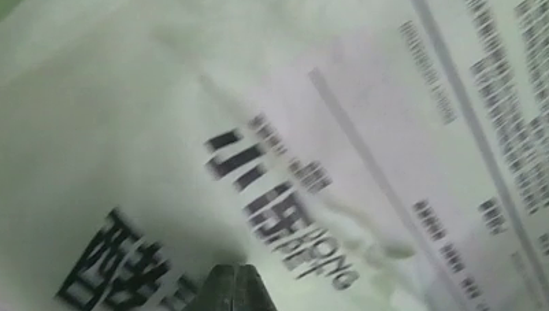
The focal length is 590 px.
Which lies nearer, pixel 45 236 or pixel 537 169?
pixel 45 236

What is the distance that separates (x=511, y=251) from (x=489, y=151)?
0.036m

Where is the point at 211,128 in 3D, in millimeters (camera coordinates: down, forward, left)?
(-6, 127, 14)

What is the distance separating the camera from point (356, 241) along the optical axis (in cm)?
15.2

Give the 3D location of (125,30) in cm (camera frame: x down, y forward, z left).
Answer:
(-2.3, 11.2, 2.8)

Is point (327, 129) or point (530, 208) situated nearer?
point (327, 129)

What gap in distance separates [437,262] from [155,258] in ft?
0.253

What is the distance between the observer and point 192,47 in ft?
0.387

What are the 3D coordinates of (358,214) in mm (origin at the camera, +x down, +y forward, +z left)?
(15, 149, -21)

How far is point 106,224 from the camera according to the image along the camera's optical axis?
4.95 inches

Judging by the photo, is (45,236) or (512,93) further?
(512,93)

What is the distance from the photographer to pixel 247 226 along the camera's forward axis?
0.459 ft

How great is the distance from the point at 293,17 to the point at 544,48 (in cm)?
5.9

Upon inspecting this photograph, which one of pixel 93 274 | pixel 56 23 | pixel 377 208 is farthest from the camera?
pixel 377 208

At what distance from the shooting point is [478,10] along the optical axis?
0.414ft

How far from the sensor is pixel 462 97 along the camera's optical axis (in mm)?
137

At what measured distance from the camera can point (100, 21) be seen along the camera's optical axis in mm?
110

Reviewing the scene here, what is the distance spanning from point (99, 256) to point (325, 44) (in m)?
0.067

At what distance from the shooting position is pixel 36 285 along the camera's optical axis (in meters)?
0.123

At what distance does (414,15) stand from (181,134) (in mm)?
53

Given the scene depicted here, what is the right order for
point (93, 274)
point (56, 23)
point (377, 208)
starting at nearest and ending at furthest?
point (56, 23), point (93, 274), point (377, 208)

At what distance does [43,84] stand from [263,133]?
47mm

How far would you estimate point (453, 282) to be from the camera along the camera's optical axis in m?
0.166
